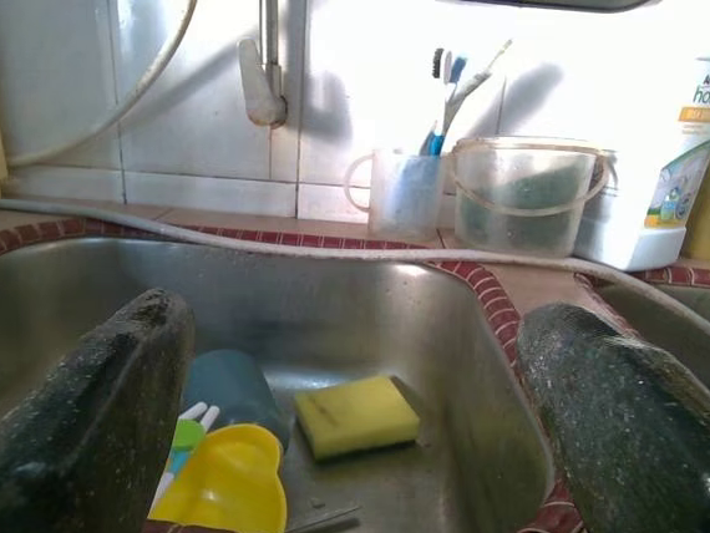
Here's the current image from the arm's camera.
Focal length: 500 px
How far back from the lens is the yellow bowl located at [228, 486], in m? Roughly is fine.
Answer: Depth: 0.30 m.
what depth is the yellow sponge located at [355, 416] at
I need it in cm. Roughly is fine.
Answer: I'd estimate 43 cm.
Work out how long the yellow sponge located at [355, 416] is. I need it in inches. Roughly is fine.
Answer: It comes to about 4 in.
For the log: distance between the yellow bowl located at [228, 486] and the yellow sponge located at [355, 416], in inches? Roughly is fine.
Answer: My estimate is 6 in.
